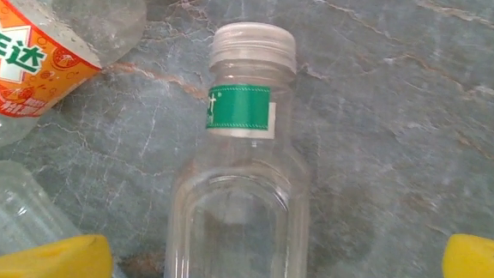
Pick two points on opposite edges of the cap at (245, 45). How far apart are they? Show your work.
Actual size: about 3.8 cm
Endpoints: (212, 43), (295, 49)
Apparent size = sqrt((295 - 212)^2 + (49 - 43)^2) = 83 px
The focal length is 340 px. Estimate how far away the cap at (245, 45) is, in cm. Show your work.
Distance = focal length * actual size / apparent size = 340 * 3.8 / 83 = 15.6 cm
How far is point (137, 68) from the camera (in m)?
0.194
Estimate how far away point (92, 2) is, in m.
0.155
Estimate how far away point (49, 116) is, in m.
0.193
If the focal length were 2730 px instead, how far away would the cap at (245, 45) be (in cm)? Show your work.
Distance = focal length * actual size / apparent size = 2730 * 3.8 / 83 = 125.0 cm
